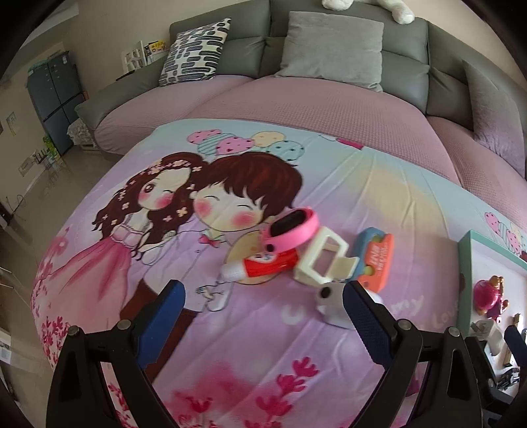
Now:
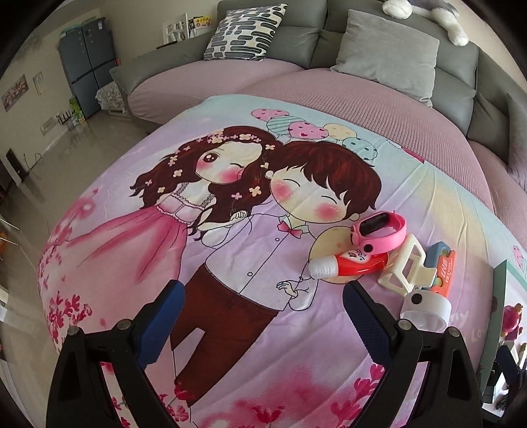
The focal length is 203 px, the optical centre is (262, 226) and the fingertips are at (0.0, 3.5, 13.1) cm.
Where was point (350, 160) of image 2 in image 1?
[271, 165]
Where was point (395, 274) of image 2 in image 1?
[301, 269]
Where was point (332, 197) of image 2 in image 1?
[248, 205]
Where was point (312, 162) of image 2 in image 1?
[232, 175]
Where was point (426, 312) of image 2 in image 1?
[337, 306]
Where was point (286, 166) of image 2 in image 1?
[208, 184]
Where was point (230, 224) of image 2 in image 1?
[162, 243]
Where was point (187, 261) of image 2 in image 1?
[131, 278]
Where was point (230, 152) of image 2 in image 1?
[164, 180]
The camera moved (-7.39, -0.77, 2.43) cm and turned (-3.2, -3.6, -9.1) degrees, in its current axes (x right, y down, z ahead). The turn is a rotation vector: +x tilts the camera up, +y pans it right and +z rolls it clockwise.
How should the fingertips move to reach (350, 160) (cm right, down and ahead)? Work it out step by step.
Match in image 1: (271, 165)
Lens distortion: too large to triangulate
Estimated depth ~ 24.5 cm
Right of the camera ~ 11.9 cm
Down from the camera ~ -8.9 cm
From the fingertips = (right, down, depth) - fingertips = (11.9, -8.9, 24.5) - (0.0, 3.5, 13.1) = (11.9, -12.4, 11.4) cm
Between the fingers? no
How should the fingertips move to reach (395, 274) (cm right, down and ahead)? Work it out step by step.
Match in image 1: (301, 269)
Lens distortion: too large to triangulate
Estimated depth ~ 14.0 cm
Right of the camera ~ 11.1 cm
Down from the camera ~ 3.9 cm
From the fingertips = (right, down, depth) - fingertips = (11.1, 3.9, 14.0) - (0.0, 3.5, 13.1) = (11.1, 0.4, 0.9) cm
Between the fingers? no
